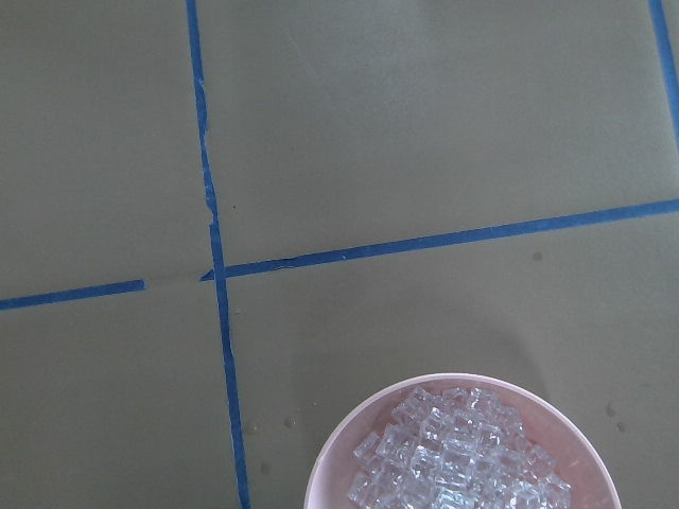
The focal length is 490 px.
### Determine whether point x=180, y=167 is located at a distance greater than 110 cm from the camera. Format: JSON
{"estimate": false}

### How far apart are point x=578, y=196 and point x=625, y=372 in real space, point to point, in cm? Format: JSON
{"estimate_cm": 14.8}

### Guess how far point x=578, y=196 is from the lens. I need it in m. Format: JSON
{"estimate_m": 0.409}

